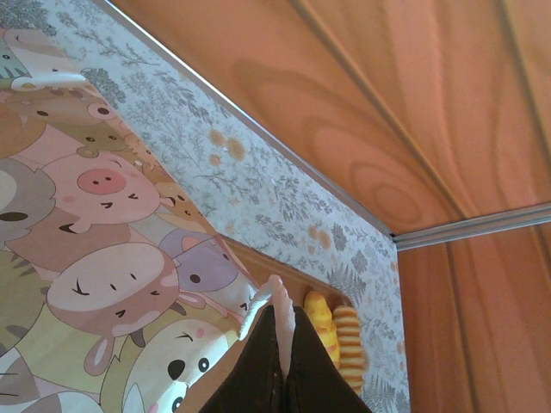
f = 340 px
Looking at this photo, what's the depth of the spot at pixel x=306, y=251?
~0.617 meters
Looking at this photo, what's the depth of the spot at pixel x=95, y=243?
~0.180 meters
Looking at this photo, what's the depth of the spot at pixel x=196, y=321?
~0.179 meters
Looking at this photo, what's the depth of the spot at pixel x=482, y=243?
~0.853 meters
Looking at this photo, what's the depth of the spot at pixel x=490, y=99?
~0.550 meters
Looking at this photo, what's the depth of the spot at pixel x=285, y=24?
~0.472 meters
